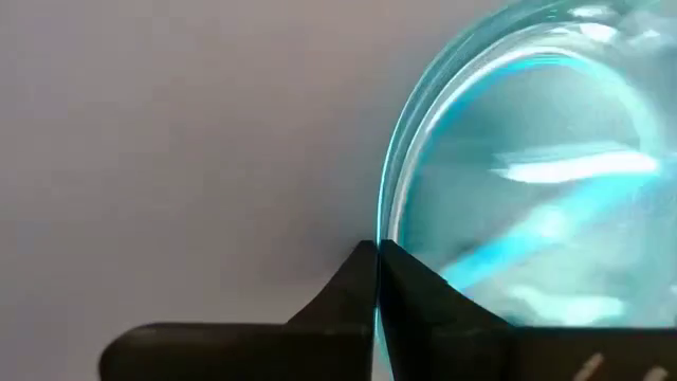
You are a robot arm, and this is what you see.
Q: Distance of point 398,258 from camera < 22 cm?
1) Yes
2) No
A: 1) Yes
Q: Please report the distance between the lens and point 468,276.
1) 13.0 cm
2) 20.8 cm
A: 1) 13.0 cm
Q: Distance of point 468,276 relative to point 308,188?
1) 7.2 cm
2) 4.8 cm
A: 1) 7.2 cm
